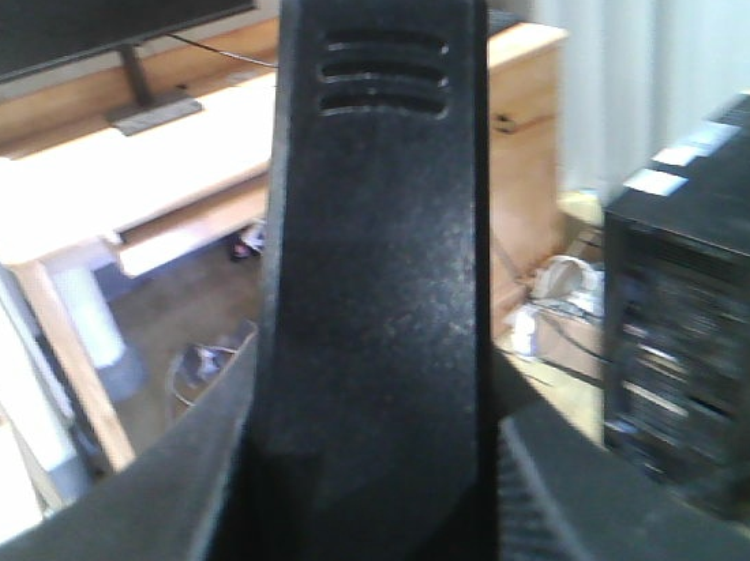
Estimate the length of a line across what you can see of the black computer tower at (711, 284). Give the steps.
Real span ≈ 61.5 cm
Edges: (711, 121), (711, 473)
Span in pixels = 473 - 121 = 352 px
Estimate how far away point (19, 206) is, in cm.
107.6
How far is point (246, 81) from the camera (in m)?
1.466
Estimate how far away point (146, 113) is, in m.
1.358
